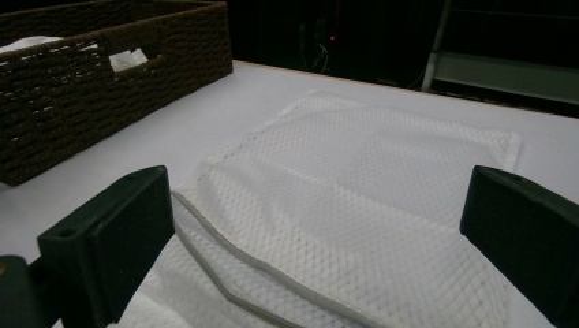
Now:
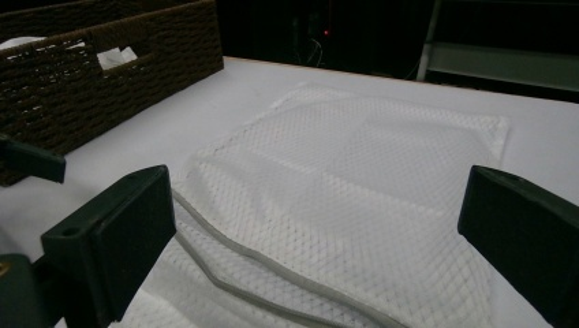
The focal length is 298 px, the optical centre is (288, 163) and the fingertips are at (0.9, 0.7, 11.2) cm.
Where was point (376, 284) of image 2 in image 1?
[389, 303]
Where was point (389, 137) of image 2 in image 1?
[400, 149]
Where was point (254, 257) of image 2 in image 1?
[264, 269]
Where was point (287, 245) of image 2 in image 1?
[298, 258]
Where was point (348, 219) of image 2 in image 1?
[360, 233]
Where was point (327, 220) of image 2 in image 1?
[338, 233]
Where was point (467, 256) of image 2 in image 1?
[482, 277]
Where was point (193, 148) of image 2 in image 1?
[202, 154]
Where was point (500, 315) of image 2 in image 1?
out of view
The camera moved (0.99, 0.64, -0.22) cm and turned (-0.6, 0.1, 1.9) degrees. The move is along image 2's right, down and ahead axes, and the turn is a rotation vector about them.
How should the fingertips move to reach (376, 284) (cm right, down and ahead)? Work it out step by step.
Same point in image 1: (389, 303)
Lens distortion: small
With the camera's turn undone = (389, 303) rotated by (0.6, -0.1, -1.9) degrees = (392, 296)
Shift in x = 392 − 376 = 16 px
Pixels from centre = 392 − 288 = 104 px
Depth = (focal length × move right − pixels from centre × move ahead) / shift = (298 × 0.99 − 104 × (-0.22)) / 16 = (295.02 − (-22.88)) / 16 = 317.9 / 16 = 19.9 cm
Right of the camera = (x − centre x) × depth / focal length = (376 − 288) × 19.9 / 298 = 5.9 cm
Down from the camera = (y − centre y) × depth / focal length = (284 − 163) × 19.9 / 298 = 8.1 cm
From the fingertips = (right, down, depth) − fingertips = (5.9, 8.1, 19.9) − (0.9, 0.7, 11.2) = (5.0, 7.4, 8.7) cm
Would closing now pinch that exact spot? no
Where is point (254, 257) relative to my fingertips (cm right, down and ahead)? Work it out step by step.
Same point in image 1: (264, 269)
Lens distortion: small
With the camera's turn undone = (264, 269) rotated by (0.6, -0.1, -1.9) degrees = (267, 266)
Shift in x = 267 − 254 = 13 px
Pixels from centre = 267 − 288 = -21 px
Depth = (focal length × move right − pixels from centre × move ahead) / shift = (298 × 0.99 − (-21) × (-0.22)) / 13 = (295.02 − 4.62) / 13 = 290.4 / 13 = 22.3 cm
Right of the camera = (x − centre x) × depth / focal length = (254 − 288) × 22.3 / 298 = -2.5 cm
Down from the camera = (y − centre y) × depth / focal length = (257 − 163) × 22.3 / 298 = 7.0 cm
From the fingertips = (right, down, depth) − fingertips = (-2.5, 7.0, 22.3) − (0.9, 0.7, 11.2) = (-3.4, 6.3, 11.1) cm
Would closing now pinch that exact spot? no
